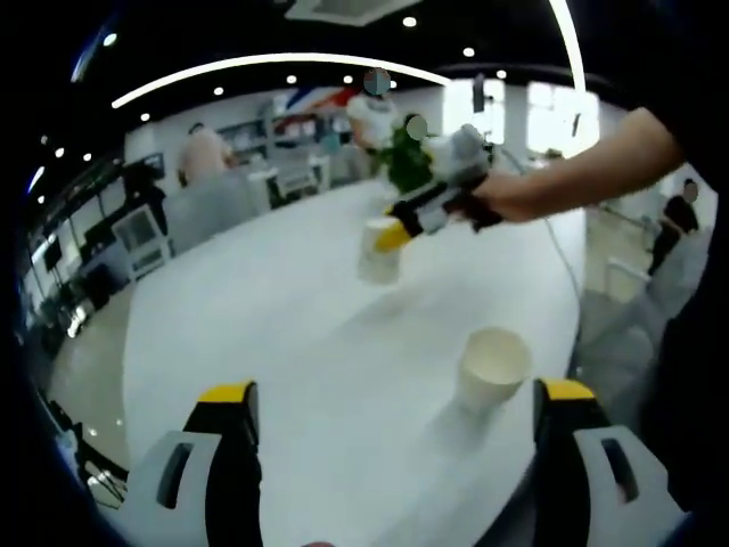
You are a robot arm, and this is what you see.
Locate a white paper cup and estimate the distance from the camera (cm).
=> (492, 368), 20.5 centimeters
